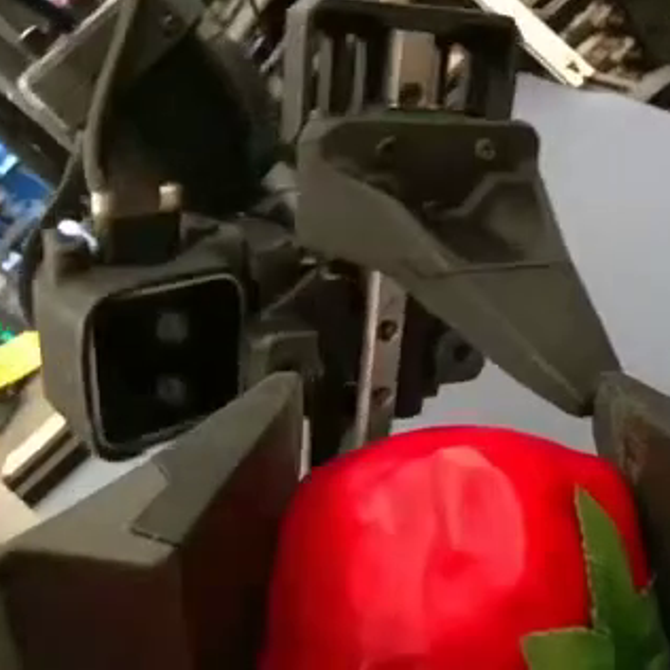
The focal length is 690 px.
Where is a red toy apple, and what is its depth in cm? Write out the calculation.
Position in the image: (442, 556)
Endpoints: (278, 548), (643, 548)
Size in pixels = 643 − 278 = 365 px
True size ≈ 4.6 cm
Distance from the camera = focal length × true size / size in pixels = 690 × 4.6 / 365 = 8.7 cm
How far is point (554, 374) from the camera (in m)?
0.129
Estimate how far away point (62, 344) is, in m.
0.179
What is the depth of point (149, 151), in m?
0.217
